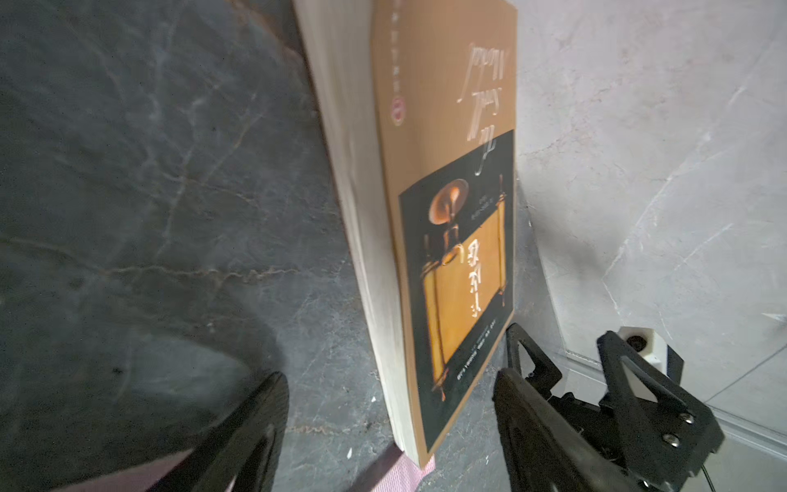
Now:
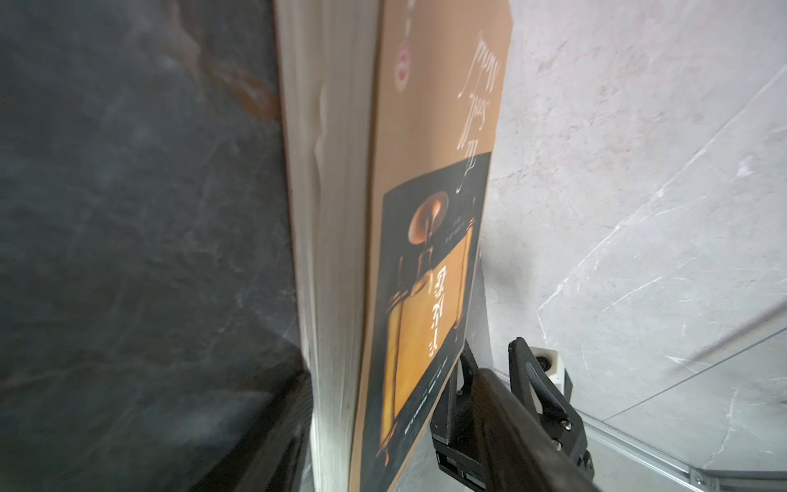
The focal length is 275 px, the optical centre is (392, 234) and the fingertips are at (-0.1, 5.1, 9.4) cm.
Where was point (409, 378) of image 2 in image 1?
[455, 333]
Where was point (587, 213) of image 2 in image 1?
[635, 169]
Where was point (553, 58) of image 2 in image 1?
[572, 34]
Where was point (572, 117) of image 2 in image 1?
[600, 82]
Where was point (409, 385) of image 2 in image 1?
[456, 339]
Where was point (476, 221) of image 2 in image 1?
[507, 195]
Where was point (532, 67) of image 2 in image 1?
[553, 46]
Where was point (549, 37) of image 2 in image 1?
[565, 17]
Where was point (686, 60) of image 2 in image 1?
[701, 9]
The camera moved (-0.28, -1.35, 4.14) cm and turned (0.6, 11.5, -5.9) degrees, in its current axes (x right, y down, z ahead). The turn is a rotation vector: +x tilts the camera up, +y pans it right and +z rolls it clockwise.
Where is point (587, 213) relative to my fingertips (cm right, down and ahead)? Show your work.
In image 1: (635, 169)
Lens distortion: small
Corrected for the turn = (635, 169) rotated by (-0.6, -11.5, 5.9) degrees = (555, 200)
Shift in x = 555 - 587 = -32 px
Pixels from centre = 555 - 392 = 163 px
Depth = (focal length * move right - pixels from centre * move ahead) / shift = (275 * (-0.28) - 163 * 4.14) / (-32) = (-77 - 674.82) / (-32) = -751.82 / (-32) = 23.5 cm
Right of the camera ~ 16.7 cm
Down from the camera ~ -1.6 cm
Offset = (right, down, depth) - fingertips = (16.7, -1.6, 23.5) - (-0.1, 5.1, 9.4) = (16.8, -6.7, 14.1) cm
Would closing now pinch that exact spot? no
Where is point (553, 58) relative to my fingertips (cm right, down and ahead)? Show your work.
In image 1: (572, 34)
Lens distortion: small
Corrected for the turn = (572, 34) rotated by (-0.6, -11.5, 5.9) degrees = (517, 74)
Shift in x = 517 - 553 = -36 px
Pixels from centre = 517 - 392 = 125 px
Depth = (focal length * move right - pixels from centre * move ahead) / shift = (275 * (-0.28) - 125 * 4.14) / (-36) = (-77 - 517.5) / (-36) = -594.5 / (-36) = 16.5 cm
Right of the camera ~ 9.7 cm
Down from the camera ~ -9.9 cm
Offset = (right, down, depth) - fingertips = (9.7, -9.9, 16.5) - (-0.1, 5.1, 9.4) = (9.8, -15.0, 7.1) cm
Would closing now pinch that exact spot? no
